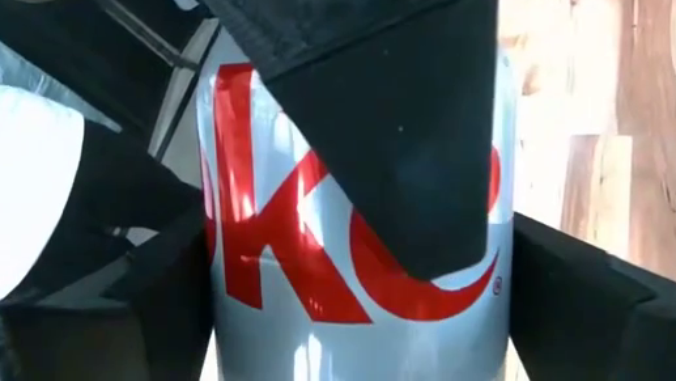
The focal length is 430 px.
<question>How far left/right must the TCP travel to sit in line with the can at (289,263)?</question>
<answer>left by 0.6 in</answer>
